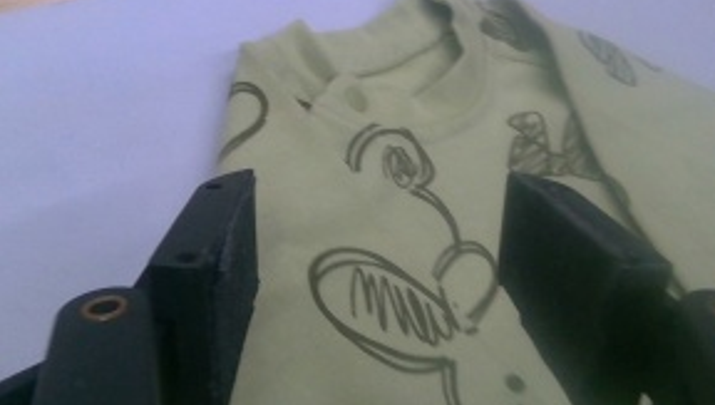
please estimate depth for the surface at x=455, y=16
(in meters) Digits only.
0.22

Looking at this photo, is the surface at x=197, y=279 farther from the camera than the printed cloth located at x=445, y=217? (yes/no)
No

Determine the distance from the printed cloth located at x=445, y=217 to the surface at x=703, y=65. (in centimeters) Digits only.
18

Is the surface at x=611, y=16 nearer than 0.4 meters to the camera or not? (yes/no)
Yes

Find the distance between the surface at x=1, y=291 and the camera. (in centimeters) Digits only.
14

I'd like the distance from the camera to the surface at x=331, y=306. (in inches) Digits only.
6

